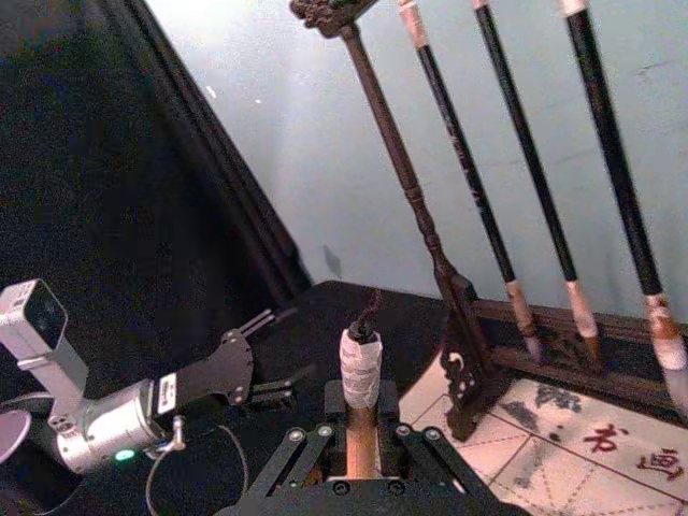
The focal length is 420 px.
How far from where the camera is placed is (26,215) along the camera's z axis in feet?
2.520

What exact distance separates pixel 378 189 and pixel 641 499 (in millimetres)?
427

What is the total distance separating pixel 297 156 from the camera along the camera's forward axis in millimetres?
711

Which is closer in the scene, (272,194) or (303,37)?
(303,37)

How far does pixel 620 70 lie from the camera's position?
0.278m

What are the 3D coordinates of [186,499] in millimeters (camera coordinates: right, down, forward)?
(-179, 279, 485)

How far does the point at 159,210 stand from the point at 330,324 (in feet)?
1.458

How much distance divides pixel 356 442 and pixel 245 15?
622 millimetres

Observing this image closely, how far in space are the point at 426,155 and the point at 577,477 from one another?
0.327 meters

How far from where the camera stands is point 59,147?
2.577ft

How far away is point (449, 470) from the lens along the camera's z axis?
124 mm

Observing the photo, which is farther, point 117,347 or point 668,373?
point 117,347

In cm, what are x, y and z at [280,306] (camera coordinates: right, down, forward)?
(-13.9, 10.9, 95.6)

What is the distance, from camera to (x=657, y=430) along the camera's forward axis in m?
0.283

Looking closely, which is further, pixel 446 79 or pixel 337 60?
pixel 337 60

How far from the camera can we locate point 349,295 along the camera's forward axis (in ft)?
2.524

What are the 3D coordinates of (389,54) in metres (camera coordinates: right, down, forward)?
(0.049, -0.207, 0.426)

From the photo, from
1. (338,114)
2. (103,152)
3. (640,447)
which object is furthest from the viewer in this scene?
(103,152)

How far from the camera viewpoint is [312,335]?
69.3 centimetres

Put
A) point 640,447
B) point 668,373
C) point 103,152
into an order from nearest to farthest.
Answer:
1. point 668,373
2. point 640,447
3. point 103,152

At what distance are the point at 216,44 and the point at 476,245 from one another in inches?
21.70

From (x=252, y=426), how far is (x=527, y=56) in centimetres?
50.0

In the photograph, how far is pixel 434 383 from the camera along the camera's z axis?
43.6cm
